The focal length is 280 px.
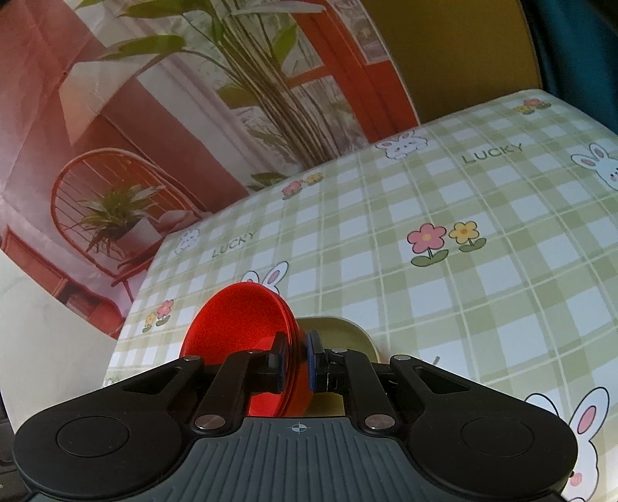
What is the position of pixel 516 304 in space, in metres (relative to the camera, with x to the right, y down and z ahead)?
(0.182, 0.029, 0.186)

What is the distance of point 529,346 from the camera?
16.1 cm

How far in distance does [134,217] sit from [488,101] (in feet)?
2.809

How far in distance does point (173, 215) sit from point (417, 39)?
0.676 m

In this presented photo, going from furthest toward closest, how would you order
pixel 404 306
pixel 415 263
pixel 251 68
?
pixel 251 68 > pixel 415 263 > pixel 404 306

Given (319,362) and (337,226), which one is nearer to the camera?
(319,362)

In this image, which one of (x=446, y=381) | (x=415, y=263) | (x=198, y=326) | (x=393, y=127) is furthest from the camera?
(x=393, y=127)

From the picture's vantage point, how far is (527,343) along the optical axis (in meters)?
0.163

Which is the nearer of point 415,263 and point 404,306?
point 404,306

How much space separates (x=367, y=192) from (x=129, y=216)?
602mm

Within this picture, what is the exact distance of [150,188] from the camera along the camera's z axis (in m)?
0.603

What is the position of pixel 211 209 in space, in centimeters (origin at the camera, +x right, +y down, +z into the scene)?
(-20.7, -14.8, 68.2)

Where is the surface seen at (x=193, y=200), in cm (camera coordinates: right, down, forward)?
(-24.7, -16.7, 65.7)

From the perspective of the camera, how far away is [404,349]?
222 mm

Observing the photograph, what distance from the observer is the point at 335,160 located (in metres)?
0.514

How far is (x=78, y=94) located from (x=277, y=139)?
44.7 cm

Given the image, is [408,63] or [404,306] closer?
[404,306]

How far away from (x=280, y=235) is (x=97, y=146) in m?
0.473

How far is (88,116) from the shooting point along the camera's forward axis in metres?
0.424

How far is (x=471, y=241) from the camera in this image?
24.6 cm

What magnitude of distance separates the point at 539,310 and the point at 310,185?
39.7 centimetres

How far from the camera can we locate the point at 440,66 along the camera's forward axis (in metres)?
0.376

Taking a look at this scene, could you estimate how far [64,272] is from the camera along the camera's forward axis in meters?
0.750
